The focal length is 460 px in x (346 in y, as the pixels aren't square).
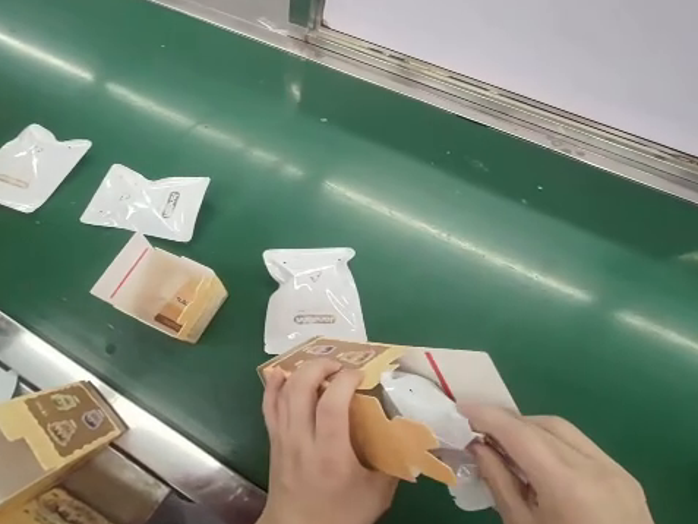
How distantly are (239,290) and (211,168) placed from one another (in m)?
0.238

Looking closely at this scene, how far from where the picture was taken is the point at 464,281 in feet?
1.977

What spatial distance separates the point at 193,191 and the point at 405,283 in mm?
289

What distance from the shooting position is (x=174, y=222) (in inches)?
20.57

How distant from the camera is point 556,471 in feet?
0.984

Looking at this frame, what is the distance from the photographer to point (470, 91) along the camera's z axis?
67.3 centimetres

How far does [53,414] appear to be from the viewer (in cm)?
38.9

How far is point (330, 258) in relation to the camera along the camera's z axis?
20.72 inches

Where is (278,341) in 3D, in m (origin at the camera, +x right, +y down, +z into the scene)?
(-0.074, 0.103, 0.506)

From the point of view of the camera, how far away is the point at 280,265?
51.9 centimetres

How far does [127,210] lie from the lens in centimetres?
52.1

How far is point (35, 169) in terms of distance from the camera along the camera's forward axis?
52.2 centimetres

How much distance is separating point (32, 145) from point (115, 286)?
1.082ft

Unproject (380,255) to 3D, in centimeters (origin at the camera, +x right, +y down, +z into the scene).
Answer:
(3.7, -1.2, 59.4)

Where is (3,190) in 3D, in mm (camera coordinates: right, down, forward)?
(-427, -108, 512)

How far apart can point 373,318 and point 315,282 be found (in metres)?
0.094
